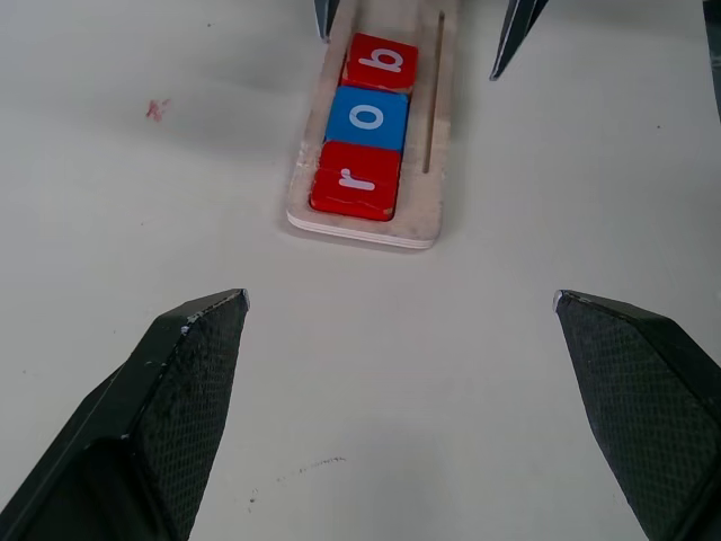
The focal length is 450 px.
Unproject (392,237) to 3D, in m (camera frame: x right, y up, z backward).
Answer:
(0.012, 0.013, -0.166)

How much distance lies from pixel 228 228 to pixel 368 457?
9.6 cm

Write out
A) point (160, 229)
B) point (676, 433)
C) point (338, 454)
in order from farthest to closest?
1. point (160, 229)
2. point (338, 454)
3. point (676, 433)

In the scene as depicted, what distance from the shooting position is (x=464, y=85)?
0.665ft

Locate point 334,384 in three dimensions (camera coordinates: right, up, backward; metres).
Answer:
(-0.009, -0.037, -0.146)

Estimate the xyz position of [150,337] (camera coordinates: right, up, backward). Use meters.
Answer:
(-0.033, -0.010, -0.070)

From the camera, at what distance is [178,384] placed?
2.64 inches

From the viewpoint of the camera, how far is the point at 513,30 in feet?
0.560

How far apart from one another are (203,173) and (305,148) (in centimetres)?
4.2

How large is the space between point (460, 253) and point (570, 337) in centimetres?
7.6

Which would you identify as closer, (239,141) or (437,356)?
(437,356)

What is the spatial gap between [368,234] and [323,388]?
0.192 ft

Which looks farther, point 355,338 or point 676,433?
point 355,338

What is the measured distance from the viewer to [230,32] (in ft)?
0.688

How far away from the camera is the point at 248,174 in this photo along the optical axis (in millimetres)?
179

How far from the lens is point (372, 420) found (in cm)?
14.2

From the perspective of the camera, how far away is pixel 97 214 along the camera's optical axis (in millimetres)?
167

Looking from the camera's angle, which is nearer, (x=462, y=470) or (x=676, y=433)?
(x=676, y=433)

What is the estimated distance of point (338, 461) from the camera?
0.135m

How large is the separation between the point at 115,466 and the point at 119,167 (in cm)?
15.1

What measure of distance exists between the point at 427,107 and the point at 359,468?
5.82 inches

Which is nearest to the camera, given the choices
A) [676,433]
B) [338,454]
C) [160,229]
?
[676,433]

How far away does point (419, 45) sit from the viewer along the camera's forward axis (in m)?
0.209
